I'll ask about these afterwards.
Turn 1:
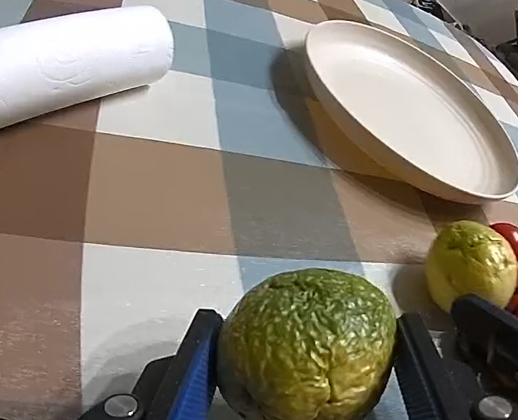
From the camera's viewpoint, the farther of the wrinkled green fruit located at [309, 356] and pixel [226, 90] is pixel [226, 90].
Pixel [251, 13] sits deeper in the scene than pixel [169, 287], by 179mm.
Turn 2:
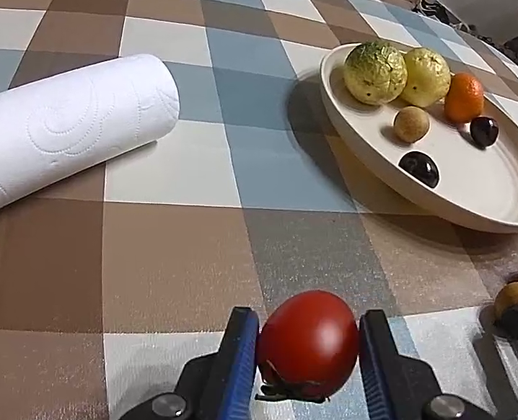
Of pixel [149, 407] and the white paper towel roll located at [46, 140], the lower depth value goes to pixel [149, 407].
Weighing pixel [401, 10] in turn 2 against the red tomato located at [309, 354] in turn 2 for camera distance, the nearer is the red tomato located at [309, 354] in turn 2.
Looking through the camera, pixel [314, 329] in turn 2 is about 110mm away.
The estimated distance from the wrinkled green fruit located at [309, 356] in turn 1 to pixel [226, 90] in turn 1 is 200mm.
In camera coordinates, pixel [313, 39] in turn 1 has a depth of 302mm.
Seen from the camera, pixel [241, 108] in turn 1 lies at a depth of 255mm.
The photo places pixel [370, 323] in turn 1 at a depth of 103mm.
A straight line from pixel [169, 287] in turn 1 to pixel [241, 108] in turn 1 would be 127mm long.
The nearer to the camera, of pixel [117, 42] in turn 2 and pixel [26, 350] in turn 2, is pixel [26, 350] in turn 2.
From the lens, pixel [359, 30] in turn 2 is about 429mm away.
